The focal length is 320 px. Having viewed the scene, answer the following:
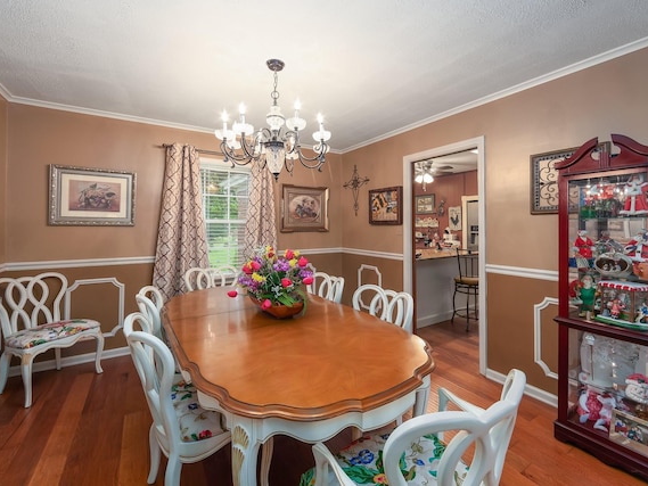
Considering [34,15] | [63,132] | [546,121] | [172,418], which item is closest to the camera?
[172,418]

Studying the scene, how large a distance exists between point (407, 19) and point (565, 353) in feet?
7.29

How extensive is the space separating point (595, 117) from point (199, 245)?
3574 millimetres

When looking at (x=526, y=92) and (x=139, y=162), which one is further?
(x=139, y=162)

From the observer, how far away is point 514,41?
197 centimetres

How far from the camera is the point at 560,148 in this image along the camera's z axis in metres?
2.34

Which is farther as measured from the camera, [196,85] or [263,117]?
[263,117]

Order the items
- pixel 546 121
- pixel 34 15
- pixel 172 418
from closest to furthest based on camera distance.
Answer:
pixel 172 418 → pixel 34 15 → pixel 546 121

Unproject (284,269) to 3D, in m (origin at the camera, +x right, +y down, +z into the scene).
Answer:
(-0.25, 0.16, 1.97)

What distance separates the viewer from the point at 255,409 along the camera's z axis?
3.39 feet

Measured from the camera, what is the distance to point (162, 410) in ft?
4.27

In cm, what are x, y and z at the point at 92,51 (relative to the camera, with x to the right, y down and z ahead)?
(-149, -123, 204)

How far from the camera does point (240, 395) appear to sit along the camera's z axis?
1102 millimetres

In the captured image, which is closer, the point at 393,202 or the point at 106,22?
the point at 106,22

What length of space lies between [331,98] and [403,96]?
62cm

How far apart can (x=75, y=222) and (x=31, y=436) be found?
72.4 inches

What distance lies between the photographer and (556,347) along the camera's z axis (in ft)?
7.90

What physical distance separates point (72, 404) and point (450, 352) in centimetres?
339

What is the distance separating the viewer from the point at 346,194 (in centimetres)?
460

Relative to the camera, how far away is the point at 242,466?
3.51 ft

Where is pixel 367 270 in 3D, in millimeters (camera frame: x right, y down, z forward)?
(572, 363, 4256)

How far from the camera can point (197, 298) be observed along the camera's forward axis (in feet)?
8.21

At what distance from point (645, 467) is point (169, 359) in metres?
2.42
